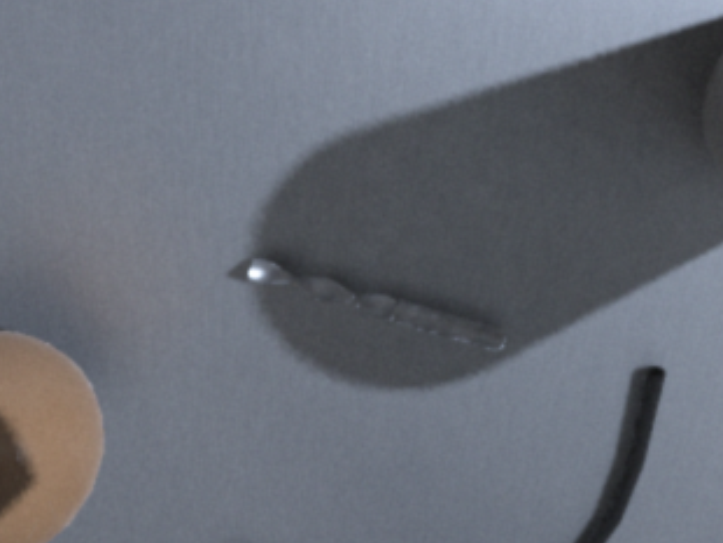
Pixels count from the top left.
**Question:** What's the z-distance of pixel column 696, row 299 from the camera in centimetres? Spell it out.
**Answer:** twenty-six centimetres

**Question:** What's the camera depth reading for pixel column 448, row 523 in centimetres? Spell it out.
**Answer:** thirty-one centimetres

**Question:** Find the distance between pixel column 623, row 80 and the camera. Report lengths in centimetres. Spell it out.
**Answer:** twenty-two centimetres

